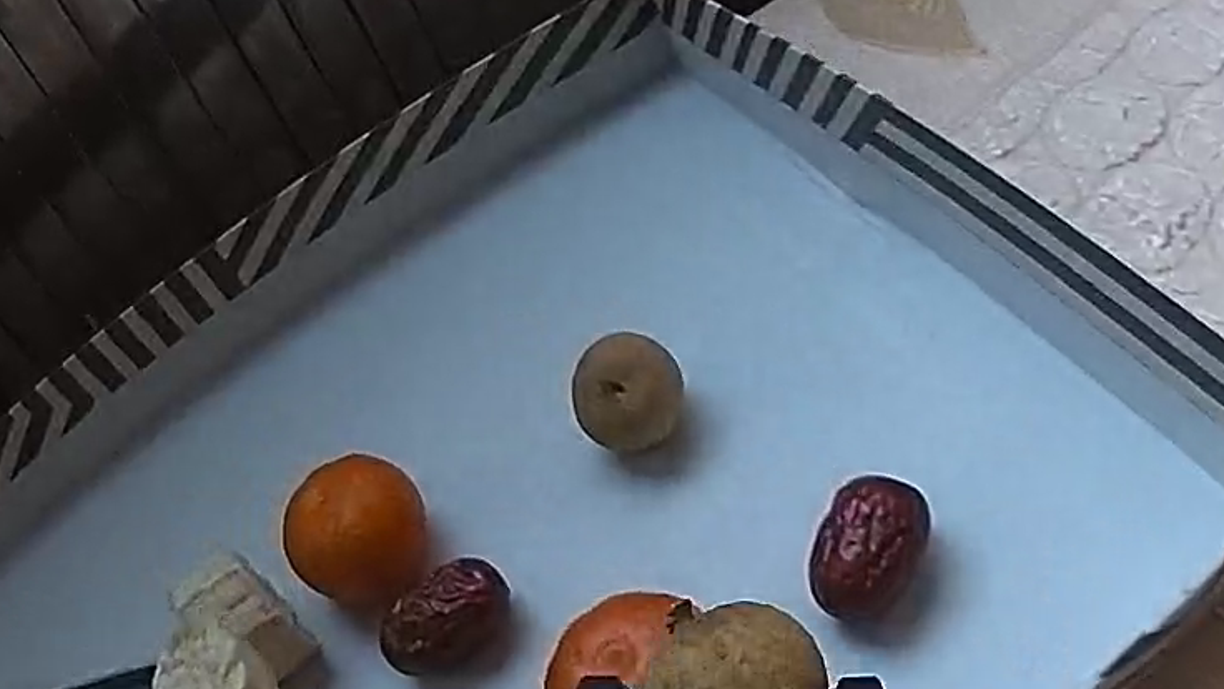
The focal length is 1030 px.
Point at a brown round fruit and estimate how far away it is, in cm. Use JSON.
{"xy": [621, 385], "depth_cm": 20.8}
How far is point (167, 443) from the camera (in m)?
0.263
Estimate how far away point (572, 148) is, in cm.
28.7
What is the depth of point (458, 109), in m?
0.266
